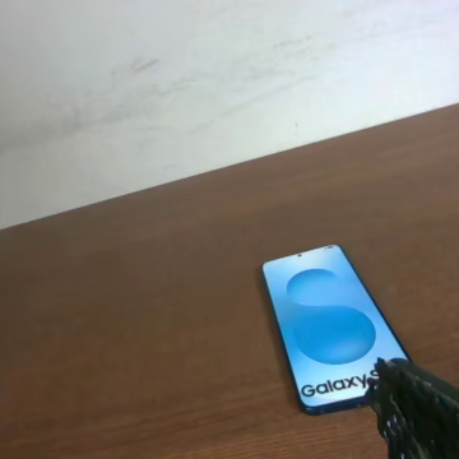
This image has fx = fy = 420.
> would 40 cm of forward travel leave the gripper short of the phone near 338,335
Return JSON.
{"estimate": false}
